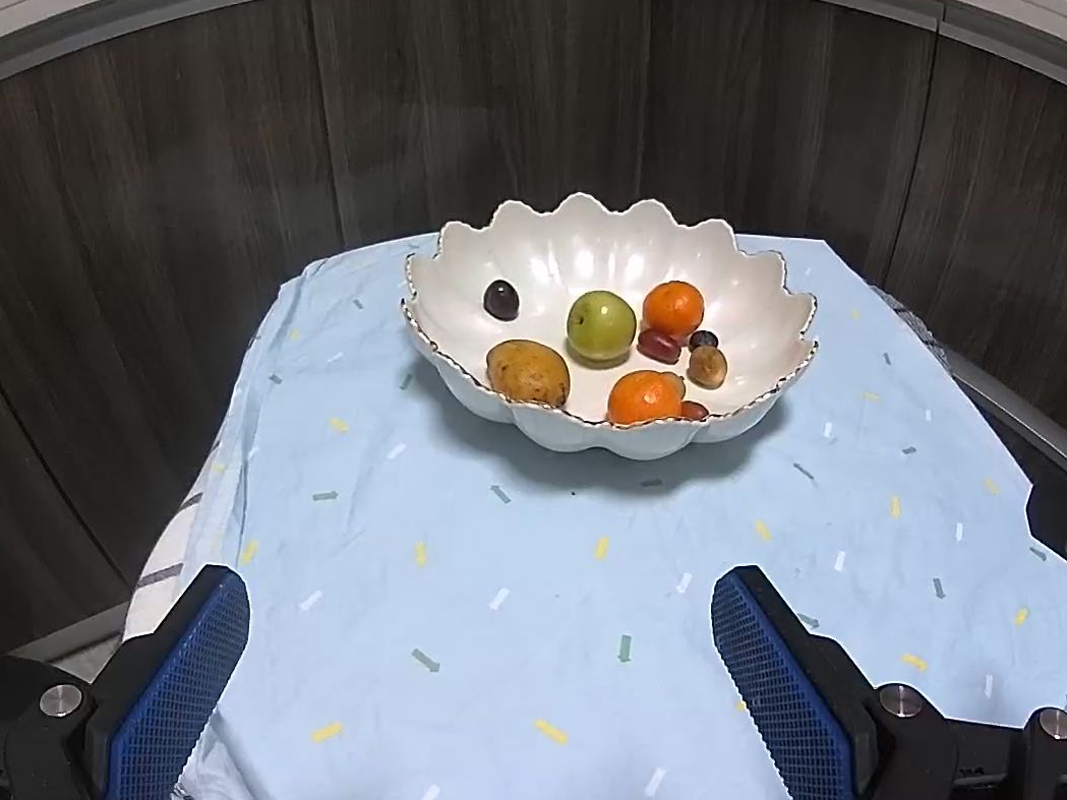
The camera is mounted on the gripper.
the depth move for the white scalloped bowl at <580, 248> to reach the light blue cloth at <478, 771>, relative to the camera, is closer
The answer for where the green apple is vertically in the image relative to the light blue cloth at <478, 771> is up.
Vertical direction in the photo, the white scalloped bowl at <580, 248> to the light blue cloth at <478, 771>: down.
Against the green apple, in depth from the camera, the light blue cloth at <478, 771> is closer.
